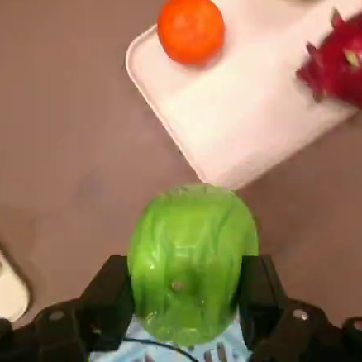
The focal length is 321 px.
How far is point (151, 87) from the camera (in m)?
0.394
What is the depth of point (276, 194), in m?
0.410
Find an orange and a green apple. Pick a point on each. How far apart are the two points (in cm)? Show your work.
Orange: at (191, 27), depth ≈ 32.0 cm
Green apple: at (191, 262), depth ≈ 11.8 cm
Difference in the image plane ≈ 17.5 cm
Depth difference = 32.0 - 11.8 = 20.2 cm
Distance = √(difference in the image plane² + depth difference²) = √(17.5² + 20.2²) = 26.7 cm
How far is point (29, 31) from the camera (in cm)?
38.8
